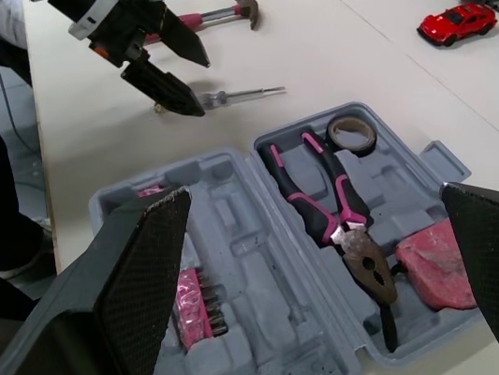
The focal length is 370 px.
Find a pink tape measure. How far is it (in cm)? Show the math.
Pixel: (434, 264)
Edges: (420, 230), (446, 308)
Span in the image = sqrt((446 - 420)^2 + (308 - 230)^2) = 82 px
Actual span: about 5.2 cm
Depth = focal length * actual span / span in the image = 370 * 5.2 / 82 = 23.5 cm
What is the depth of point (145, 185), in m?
0.283
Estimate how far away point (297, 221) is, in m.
0.268
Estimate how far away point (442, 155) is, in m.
0.289
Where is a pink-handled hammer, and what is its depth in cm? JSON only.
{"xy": [211, 13], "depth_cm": 46.1}
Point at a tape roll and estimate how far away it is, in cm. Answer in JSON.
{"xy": [351, 134], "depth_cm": 32.9}
